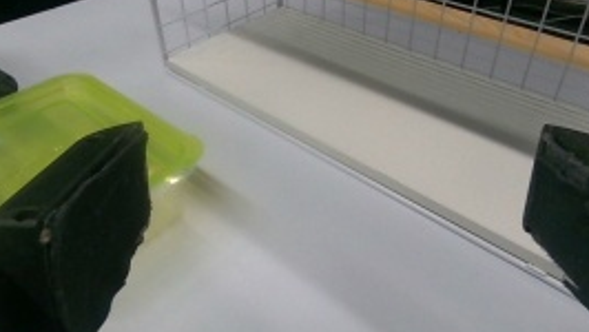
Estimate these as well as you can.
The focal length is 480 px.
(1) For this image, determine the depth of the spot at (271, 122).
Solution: It's about 36.2 cm away.
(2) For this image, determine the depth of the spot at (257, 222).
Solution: It's about 29.9 cm away.
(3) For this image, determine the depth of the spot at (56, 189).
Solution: It's about 7.1 cm away.
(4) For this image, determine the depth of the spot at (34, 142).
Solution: It's about 32.0 cm away.
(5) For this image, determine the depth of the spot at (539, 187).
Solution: It's about 9.2 cm away.
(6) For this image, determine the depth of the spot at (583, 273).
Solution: It's about 8.2 cm away.
